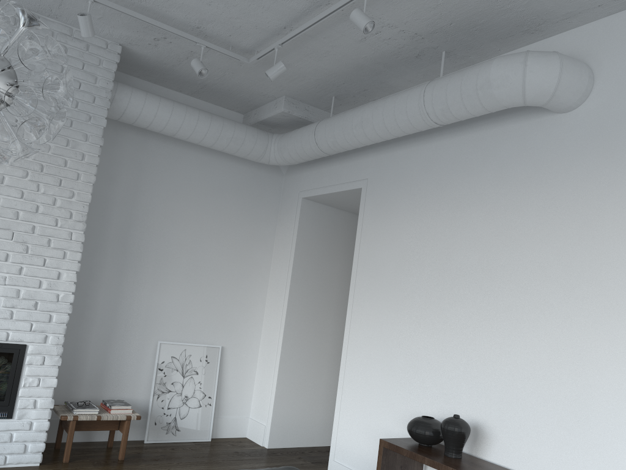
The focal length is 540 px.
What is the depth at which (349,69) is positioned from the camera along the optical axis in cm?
422

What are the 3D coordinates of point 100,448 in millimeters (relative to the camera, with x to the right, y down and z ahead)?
(-1753, 1758, 4474)

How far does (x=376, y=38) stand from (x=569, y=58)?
1248 millimetres

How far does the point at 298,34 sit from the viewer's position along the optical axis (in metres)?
3.63

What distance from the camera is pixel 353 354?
438 cm

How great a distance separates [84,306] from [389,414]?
270 cm

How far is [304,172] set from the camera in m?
5.51

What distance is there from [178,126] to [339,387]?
8.51 feet

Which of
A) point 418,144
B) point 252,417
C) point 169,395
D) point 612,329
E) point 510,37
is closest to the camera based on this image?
point 612,329

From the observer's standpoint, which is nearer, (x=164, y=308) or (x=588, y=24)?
(x=588, y=24)

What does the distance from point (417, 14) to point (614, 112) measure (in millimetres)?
1276

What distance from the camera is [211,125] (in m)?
4.84

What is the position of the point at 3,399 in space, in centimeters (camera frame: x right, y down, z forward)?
(-215, 114, 377)

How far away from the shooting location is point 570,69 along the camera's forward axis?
119 inches

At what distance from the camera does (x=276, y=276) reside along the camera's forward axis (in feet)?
18.3

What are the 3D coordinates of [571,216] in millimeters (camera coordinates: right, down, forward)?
(1460, -105, 3064)

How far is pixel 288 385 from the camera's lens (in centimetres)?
530

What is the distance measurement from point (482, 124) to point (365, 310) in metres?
1.67

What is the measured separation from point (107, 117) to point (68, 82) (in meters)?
2.84

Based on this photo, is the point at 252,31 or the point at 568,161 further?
the point at 252,31

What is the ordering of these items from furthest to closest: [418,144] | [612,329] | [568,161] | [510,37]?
1. [418,144]
2. [510,37]
3. [568,161]
4. [612,329]

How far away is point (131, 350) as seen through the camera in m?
4.85

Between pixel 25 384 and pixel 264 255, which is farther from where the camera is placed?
pixel 264 255
